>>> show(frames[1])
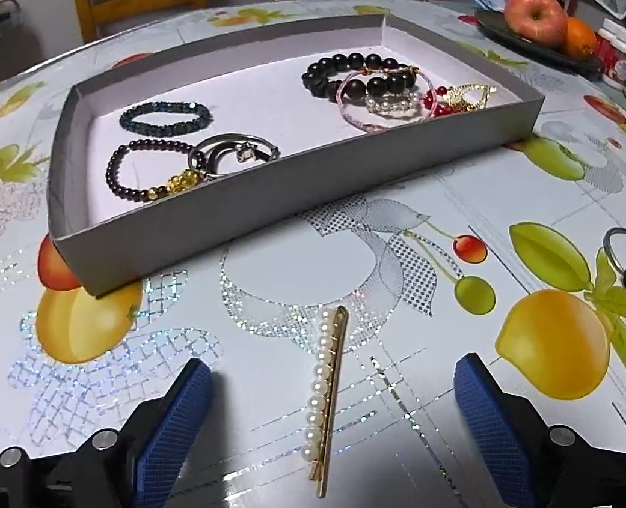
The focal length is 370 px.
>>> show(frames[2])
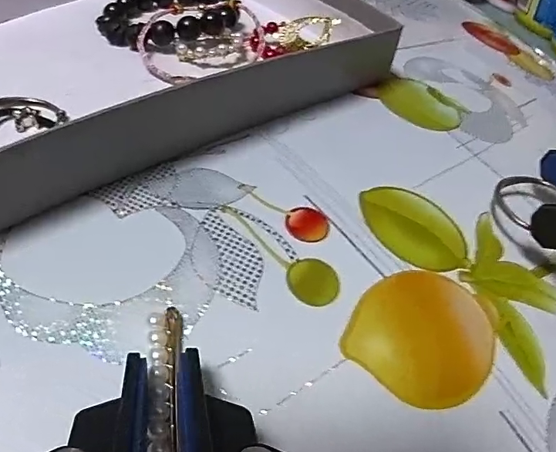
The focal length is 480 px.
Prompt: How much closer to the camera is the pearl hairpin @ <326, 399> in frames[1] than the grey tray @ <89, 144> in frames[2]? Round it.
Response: 3 cm

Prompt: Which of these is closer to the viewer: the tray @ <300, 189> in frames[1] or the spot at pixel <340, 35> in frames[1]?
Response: the tray @ <300, 189> in frames[1]

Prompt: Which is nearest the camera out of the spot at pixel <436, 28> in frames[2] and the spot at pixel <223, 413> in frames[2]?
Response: the spot at pixel <223, 413> in frames[2]

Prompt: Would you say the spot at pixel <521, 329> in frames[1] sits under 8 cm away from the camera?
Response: nope

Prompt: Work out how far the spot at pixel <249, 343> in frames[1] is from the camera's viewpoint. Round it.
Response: about 13 cm

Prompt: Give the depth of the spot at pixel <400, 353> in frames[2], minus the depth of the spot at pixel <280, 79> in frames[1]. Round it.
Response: -12 cm

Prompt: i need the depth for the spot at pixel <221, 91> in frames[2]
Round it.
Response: about 18 cm

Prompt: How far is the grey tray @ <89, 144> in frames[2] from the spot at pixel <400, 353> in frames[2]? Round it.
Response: about 12 cm

